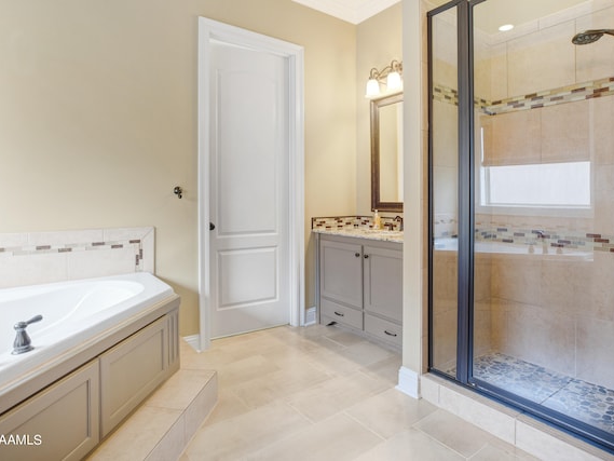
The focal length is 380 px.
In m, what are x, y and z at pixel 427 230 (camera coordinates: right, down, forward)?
(0.69, 0.00, 2.23)

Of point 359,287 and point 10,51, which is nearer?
point 10,51

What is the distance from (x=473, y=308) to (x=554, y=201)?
0.86 metres

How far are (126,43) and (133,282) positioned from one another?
1579 mm

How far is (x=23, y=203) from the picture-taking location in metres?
2.19

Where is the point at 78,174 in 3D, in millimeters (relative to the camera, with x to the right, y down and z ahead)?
(-1448, -355, 2353)

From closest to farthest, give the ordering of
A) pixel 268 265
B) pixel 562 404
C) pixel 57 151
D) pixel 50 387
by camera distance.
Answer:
pixel 50 387
pixel 562 404
pixel 57 151
pixel 268 265

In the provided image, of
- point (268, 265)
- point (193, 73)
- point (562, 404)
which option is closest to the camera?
point (562, 404)

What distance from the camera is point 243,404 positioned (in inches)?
82.9

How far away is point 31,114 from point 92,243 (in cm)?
83

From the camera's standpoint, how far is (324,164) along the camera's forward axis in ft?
11.6

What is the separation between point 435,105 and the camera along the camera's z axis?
86.4 inches

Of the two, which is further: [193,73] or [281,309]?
[281,309]

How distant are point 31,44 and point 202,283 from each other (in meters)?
1.83

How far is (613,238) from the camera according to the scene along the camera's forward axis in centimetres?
214

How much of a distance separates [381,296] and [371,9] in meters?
2.58

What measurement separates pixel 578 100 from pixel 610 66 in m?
0.20

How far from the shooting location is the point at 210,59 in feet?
9.66

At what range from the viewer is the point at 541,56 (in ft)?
7.74

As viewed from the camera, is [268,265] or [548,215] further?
[268,265]

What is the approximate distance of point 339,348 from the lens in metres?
2.94

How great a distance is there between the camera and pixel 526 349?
97.8 inches

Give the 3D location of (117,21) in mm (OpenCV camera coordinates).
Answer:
(-1247, -1372, 2450)
